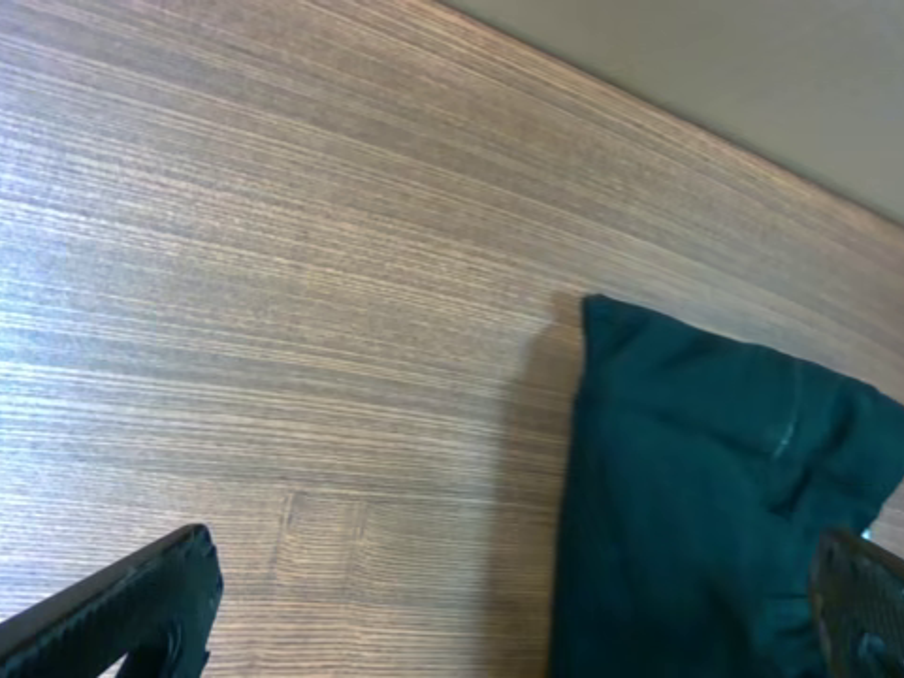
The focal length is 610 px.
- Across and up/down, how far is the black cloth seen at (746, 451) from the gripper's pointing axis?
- right 14.1 centimetres; down 15.5 centimetres
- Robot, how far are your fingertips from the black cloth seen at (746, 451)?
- approx 31.8 centimetres
